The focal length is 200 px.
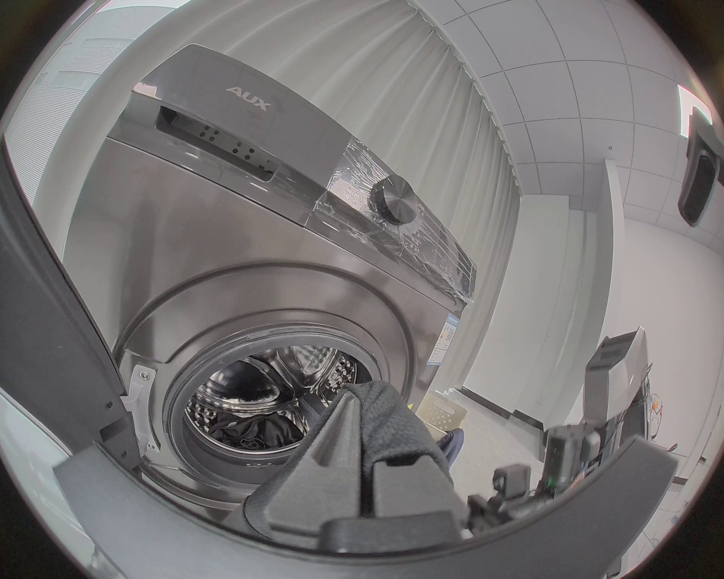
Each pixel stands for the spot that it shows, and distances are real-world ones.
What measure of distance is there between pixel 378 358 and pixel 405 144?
103.2 centimetres

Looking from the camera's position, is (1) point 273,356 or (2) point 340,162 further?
(1) point 273,356

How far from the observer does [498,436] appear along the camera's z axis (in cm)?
121.8

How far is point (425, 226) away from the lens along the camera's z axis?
0.267m

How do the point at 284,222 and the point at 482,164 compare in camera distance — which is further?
the point at 482,164

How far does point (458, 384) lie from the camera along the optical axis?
83.12 inches

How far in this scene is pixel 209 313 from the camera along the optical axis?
150mm

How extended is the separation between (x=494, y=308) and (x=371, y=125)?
2.404 meters

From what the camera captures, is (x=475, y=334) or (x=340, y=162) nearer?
(x=340, y=162)

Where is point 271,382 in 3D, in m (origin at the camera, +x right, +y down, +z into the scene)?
(-0.264, 0.275, 0.507)

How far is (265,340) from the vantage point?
18.0 centimetres

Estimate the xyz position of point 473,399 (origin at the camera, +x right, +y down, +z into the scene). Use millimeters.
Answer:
(1374, 1363, 2005)

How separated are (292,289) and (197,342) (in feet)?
0.358

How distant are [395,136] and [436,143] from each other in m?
0.358

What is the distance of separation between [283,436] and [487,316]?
240.2 centimetres

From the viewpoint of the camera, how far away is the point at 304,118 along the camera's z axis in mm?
145

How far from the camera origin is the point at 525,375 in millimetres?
1696

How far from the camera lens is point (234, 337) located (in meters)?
0.166

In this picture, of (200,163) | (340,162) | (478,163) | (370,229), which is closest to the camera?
(200,163)

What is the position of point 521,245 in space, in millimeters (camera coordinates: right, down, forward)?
(2079, -563, 2067)

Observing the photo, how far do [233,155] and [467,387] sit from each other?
280.1 centimetres

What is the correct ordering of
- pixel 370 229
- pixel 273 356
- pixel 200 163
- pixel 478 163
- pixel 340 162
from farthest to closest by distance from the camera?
pixel 478 163 > pixel 273 356 > pixel 370 229 > pixel 340 162 > pixel 200 163

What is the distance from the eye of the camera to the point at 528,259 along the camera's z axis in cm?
197.5
